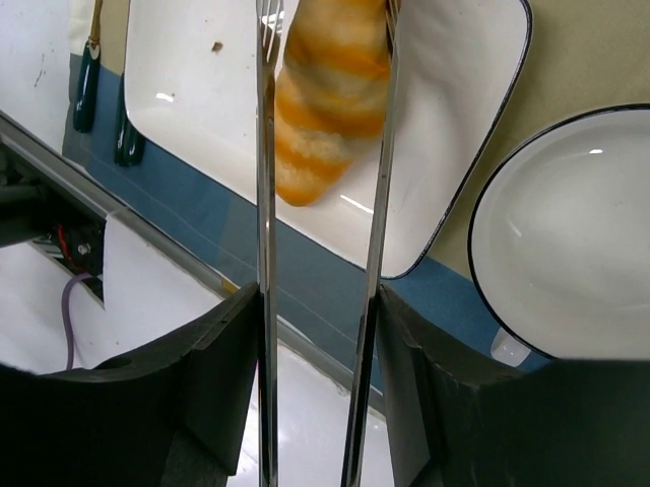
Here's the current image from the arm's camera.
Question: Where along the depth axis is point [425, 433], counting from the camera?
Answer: Somewhere near 6.7 centimetres.

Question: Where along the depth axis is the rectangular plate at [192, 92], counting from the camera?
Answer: Somewhere near 28.9 centimetres.

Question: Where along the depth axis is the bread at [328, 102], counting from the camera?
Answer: Somewhere near 19.5 centimetres.

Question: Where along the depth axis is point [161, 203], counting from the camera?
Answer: Somewhere near 34.8 centimetres.

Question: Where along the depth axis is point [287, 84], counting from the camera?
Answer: Somewhere near 19.5 centimetres.

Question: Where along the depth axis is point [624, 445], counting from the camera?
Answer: Somewhere near 2.9 centimetres.

